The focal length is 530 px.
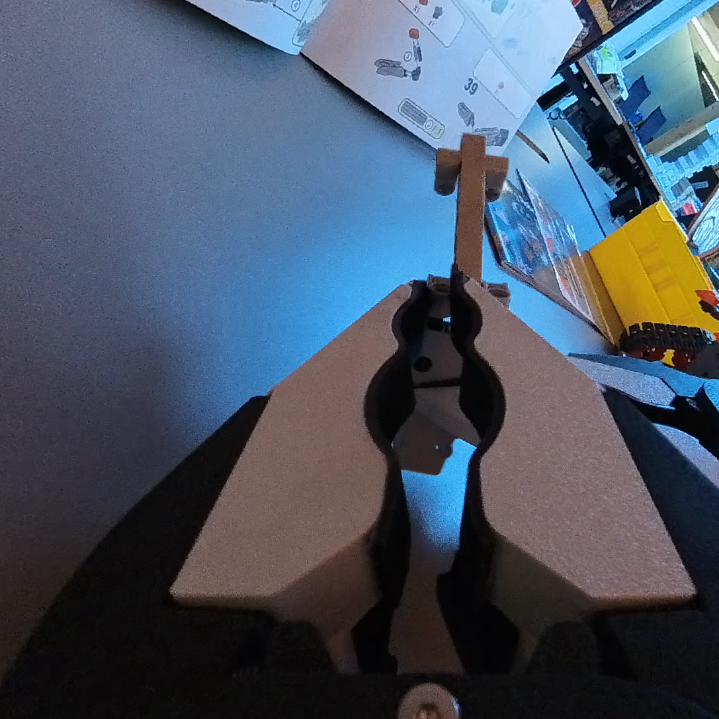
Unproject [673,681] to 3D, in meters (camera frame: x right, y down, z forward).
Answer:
(0.033, 0.034, 0.052)

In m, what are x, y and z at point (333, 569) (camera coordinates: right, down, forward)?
(-0.002, 0.027, 0.070)

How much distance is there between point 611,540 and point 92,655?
6.3 cm

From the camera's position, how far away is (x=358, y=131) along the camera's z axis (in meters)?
0.28

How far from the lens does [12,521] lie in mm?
109

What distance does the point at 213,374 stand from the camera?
0.15m

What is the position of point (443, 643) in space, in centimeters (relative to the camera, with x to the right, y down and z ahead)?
(2.9, 9.1, 17.0)

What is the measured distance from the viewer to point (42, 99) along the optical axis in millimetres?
152

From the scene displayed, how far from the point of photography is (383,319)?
11.8 centimetres

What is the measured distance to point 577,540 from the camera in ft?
0.22

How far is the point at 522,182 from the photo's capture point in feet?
1.67

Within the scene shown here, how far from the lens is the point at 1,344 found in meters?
0.12

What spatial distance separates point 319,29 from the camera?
265mm
